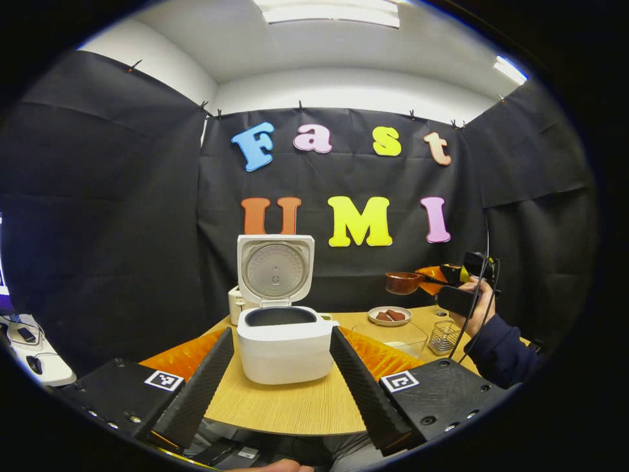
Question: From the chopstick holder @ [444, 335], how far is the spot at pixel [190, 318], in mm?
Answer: 1117 mm

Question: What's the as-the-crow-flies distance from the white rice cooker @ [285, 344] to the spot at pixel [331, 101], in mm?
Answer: 1485 mm

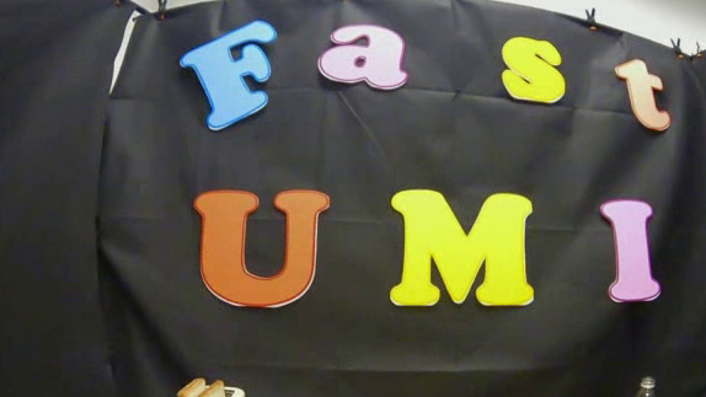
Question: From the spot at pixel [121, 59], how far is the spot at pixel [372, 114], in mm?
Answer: 724 mm

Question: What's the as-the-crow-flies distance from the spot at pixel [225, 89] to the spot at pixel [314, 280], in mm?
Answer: 588 mm

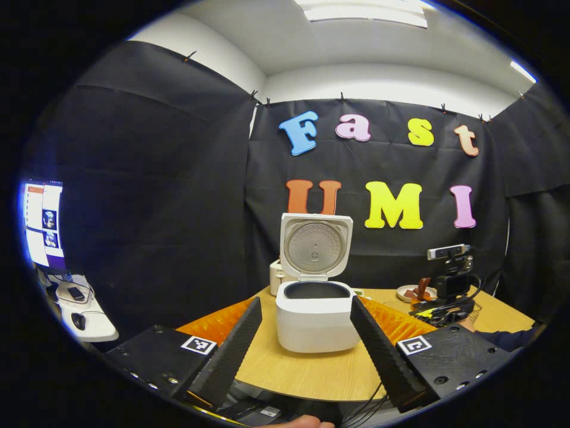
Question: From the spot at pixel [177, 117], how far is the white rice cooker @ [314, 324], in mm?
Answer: 1013 mm

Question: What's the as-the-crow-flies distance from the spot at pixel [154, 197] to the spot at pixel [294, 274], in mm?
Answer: 665 mm

